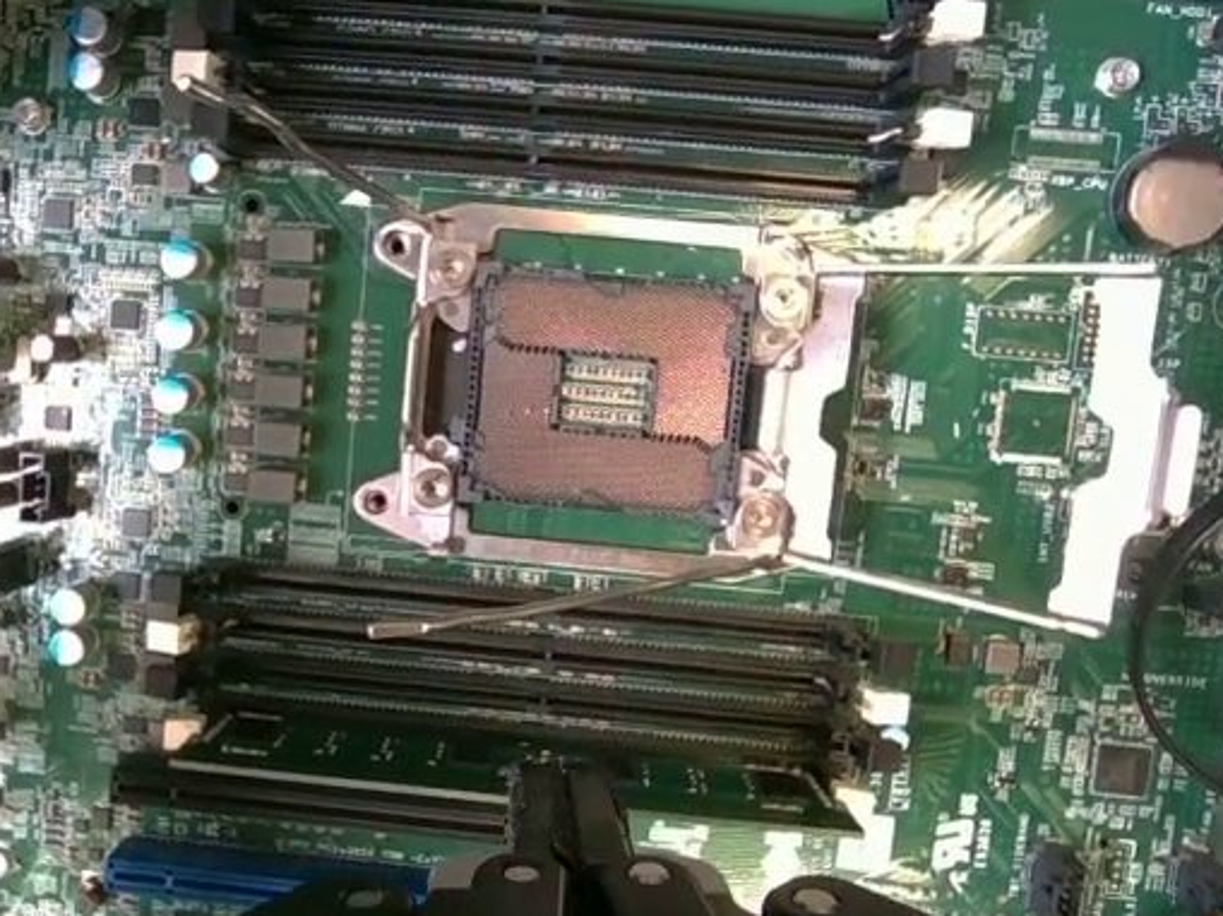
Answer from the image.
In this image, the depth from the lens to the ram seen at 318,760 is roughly 7 in.
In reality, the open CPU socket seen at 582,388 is 3 in wide.
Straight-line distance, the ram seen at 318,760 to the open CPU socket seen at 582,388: 4 in.
